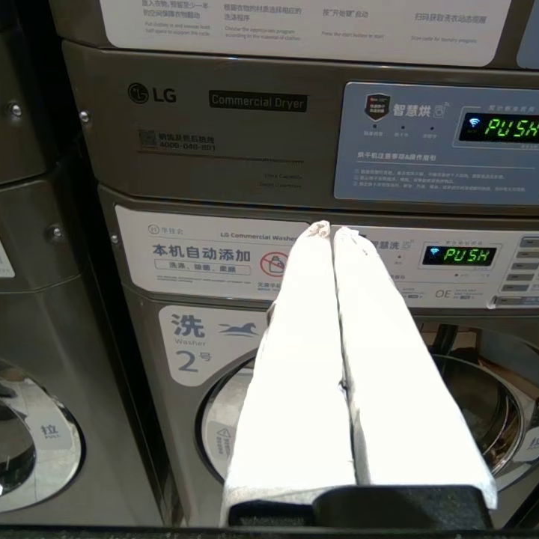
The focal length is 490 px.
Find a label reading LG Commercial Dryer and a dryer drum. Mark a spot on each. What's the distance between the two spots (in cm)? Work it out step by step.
Label reading LG Commercial Dryer: pixel (437, 32), depth ≈ 34.8 cm
Dryer drum: pixel (500, 376), depth ≈ 63.3 cm
Offset across the image ≈ 35.0 cm
Depth offset = 63.3 − 34.8 = 28.5 cm
Distance = √(offset across the image² + depth offset²) = √(35.0² + 28.5²) = 45.1 cm
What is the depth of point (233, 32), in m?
0.353
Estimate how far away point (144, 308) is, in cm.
55.7
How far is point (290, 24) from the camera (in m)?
0.347
